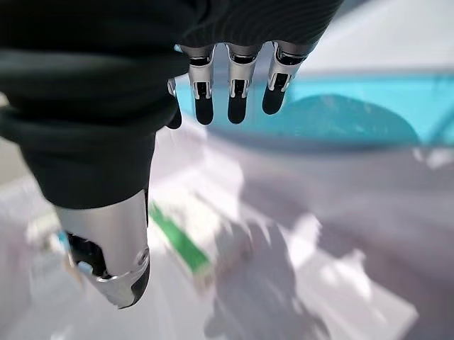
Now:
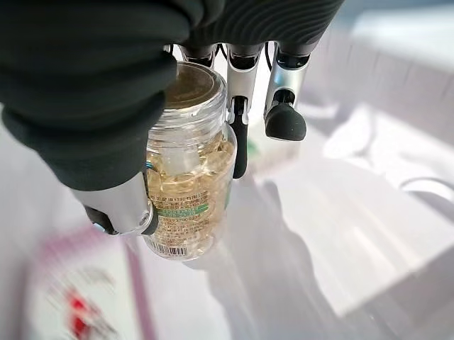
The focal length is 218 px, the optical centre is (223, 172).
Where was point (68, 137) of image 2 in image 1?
on the gripper
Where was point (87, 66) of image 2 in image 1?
on the gripper
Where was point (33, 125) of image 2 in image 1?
on the gripper
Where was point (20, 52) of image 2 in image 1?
on the gripper
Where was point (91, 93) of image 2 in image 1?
on the gripper
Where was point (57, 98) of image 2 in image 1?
on the gripper
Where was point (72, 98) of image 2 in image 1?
on the gripper
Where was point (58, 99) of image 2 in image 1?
on the gripper
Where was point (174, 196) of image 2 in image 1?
out of view
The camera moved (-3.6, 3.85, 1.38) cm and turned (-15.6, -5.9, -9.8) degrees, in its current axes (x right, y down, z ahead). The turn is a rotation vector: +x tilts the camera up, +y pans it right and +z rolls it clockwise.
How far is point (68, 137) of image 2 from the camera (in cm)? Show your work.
In image 1: it moves with the camera, so can't triangulate
Depth by eye ≈ 4.2 cm
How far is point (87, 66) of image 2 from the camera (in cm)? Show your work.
In image 1: it moves with the camera, so can't triangulate
Depth by eye ≈ 3.5 cm
